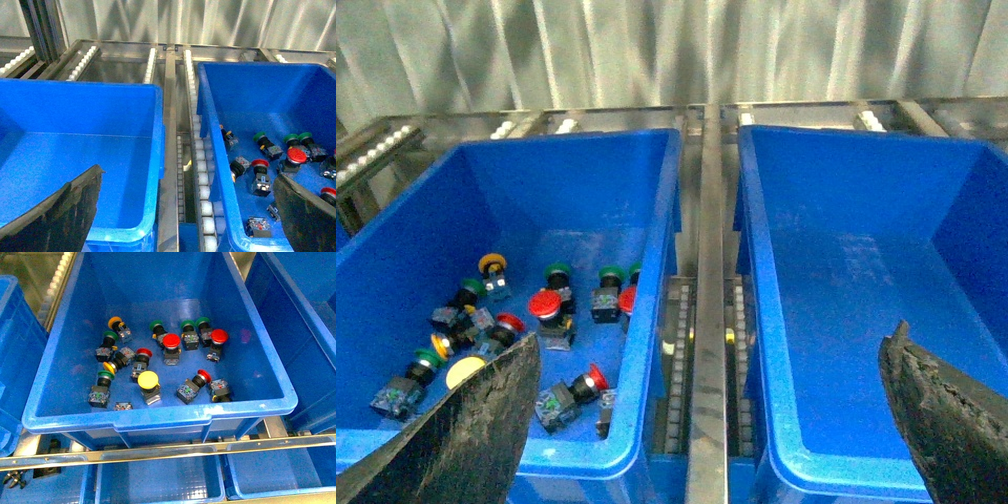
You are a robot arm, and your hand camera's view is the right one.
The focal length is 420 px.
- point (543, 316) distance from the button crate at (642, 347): 22 centimetres.
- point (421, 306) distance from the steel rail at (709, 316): 37 centimetres.
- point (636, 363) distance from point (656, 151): 42 centimetres.
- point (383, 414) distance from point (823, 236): 66 centimetres.
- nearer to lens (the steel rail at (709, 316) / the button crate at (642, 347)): The button crate.
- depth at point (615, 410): 27 centimetres.
